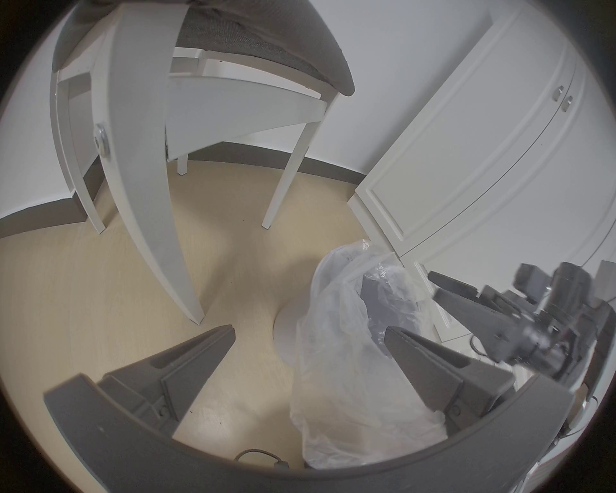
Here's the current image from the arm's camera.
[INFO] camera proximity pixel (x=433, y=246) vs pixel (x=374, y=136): pixel (x=433, y=246)
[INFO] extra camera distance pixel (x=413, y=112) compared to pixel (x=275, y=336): 33 centimetres
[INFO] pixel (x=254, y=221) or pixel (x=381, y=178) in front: pixel (x=254, y=221)
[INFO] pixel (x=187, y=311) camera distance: 22 centimetres
